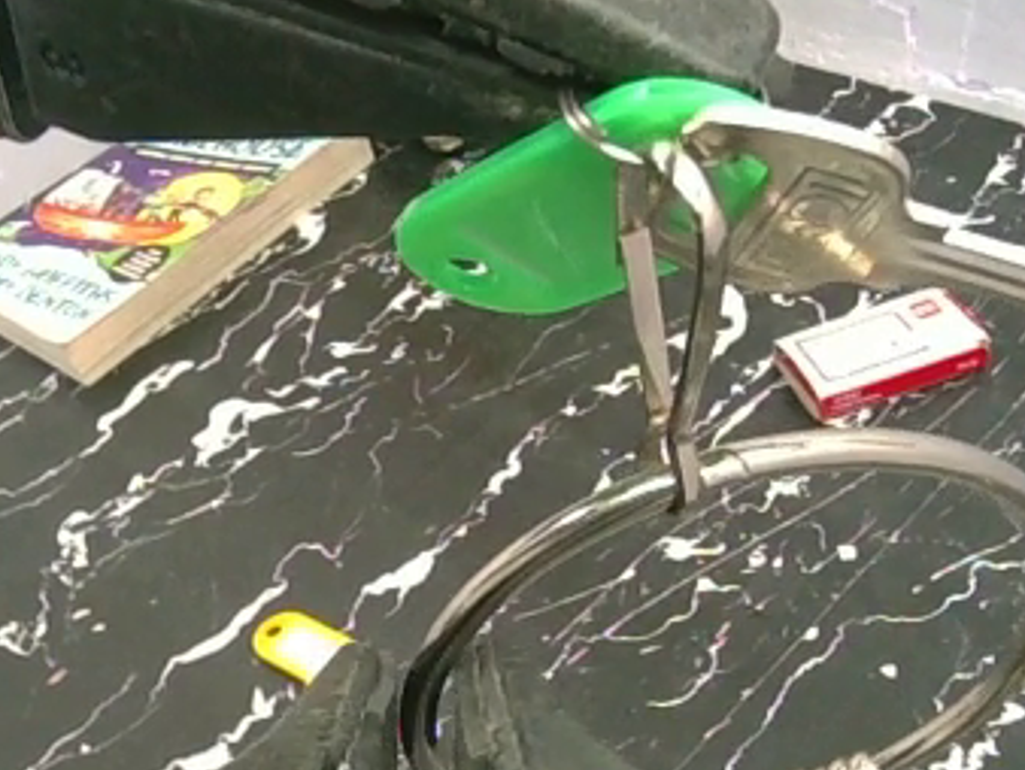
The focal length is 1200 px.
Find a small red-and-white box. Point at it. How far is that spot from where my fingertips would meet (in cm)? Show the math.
Where the fingertips would meet: at (389, 646), depth ≈ 14.9 cm
Small red-and-white box: at (920, 341), depth ≈ 44.7 cm
Ahead = object depth - fingertip depth = 44.7 - 14.9 = 29.8 cm
Right of the fingertips ≈ 18.3 cm
Down from the fingertips ≈ -8.1 cm
Total distance = √(ahead² + right² + down²) = √(29.8² + 18.3² + (-8.1)²) = 35.9 cm
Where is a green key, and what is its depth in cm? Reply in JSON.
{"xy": [517, 234], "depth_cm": 11.4}
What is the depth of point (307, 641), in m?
0.422
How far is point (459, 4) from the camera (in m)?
0.100
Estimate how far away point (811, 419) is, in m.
0.448
